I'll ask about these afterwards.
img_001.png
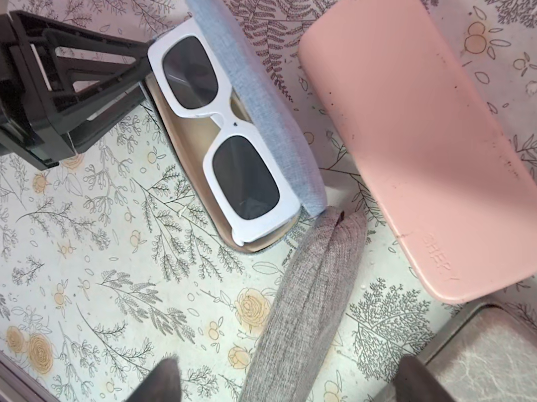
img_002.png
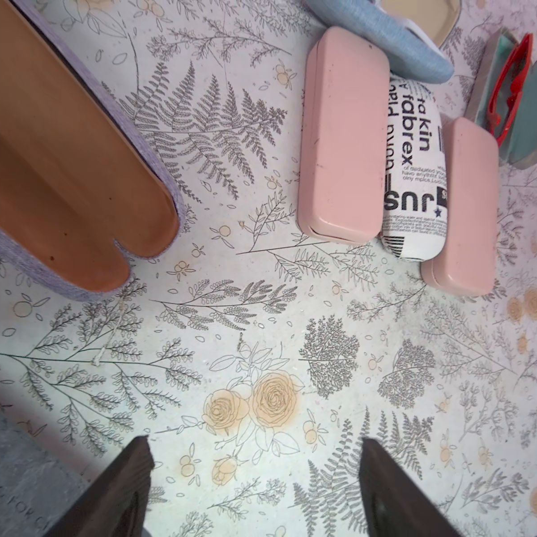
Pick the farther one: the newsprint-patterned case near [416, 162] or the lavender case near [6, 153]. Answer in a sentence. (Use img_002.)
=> That's the newsprint-patterned case.
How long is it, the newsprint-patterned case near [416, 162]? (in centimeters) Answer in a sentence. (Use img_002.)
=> It measures roughly 15.6 cm.
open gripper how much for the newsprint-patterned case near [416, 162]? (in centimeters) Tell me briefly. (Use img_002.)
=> About 5.5 cm.
